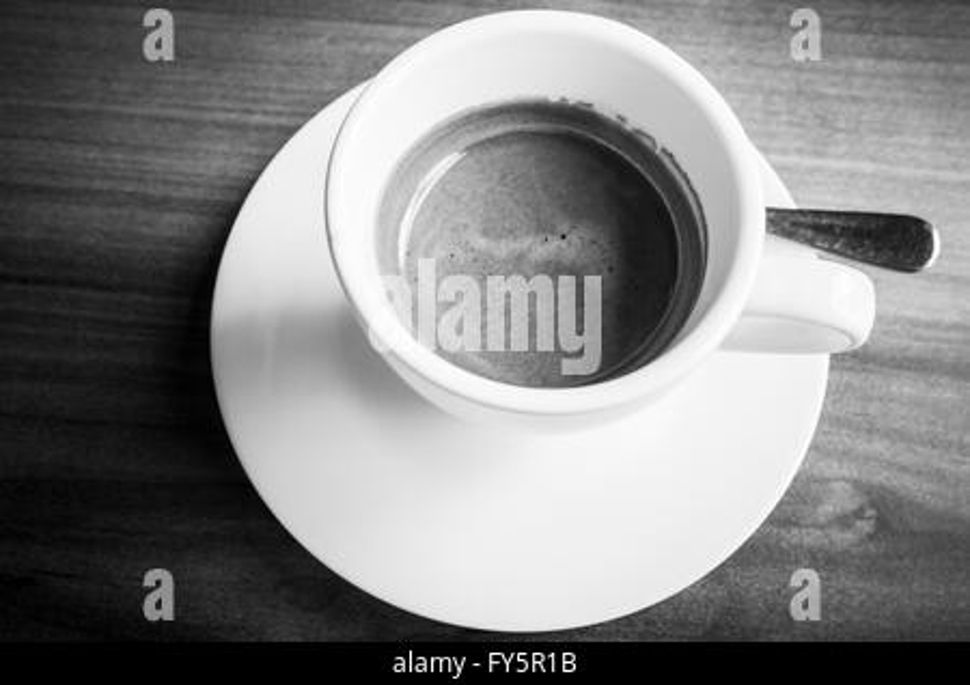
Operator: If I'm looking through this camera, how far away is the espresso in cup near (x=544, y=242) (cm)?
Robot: 32.3 cm
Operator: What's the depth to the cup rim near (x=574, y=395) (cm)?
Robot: 28.3 cm
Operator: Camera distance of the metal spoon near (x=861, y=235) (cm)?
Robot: 31.7 cm
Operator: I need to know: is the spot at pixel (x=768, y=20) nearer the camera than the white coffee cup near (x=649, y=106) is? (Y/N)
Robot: N
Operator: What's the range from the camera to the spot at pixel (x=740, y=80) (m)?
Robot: 0.372 m
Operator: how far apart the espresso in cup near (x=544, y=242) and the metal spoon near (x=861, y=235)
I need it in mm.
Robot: 61 mm
